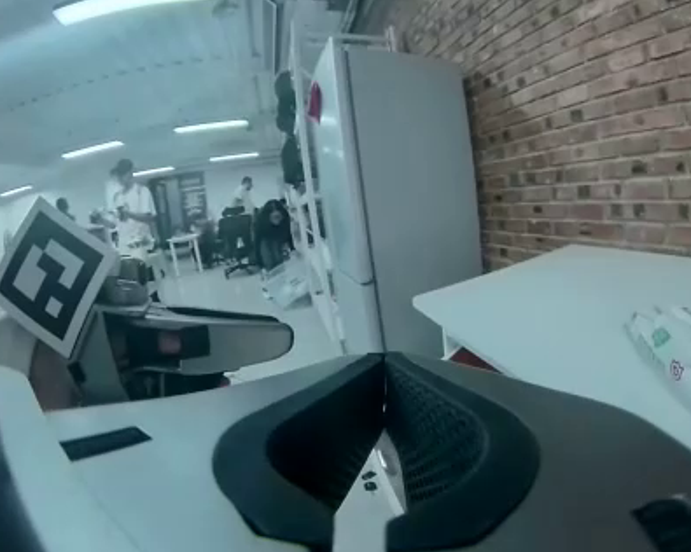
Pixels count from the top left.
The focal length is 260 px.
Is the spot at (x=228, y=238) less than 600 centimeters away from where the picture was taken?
Yes

